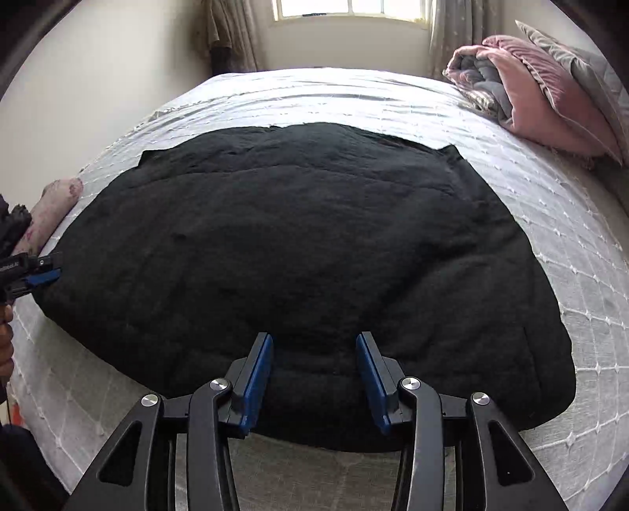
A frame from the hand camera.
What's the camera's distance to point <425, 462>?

About 4.2 cm.

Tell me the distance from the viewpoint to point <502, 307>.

About 13.1 cm.

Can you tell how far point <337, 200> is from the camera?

About 18.6 cm.

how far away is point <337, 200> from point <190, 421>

About 17.5 cm.

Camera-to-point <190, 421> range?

About 5.5 cm.

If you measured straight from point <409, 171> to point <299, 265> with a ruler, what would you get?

About 16.9 cm.

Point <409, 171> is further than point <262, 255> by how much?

About 7.0 cm.

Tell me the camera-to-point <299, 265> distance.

About 14.9 cm.

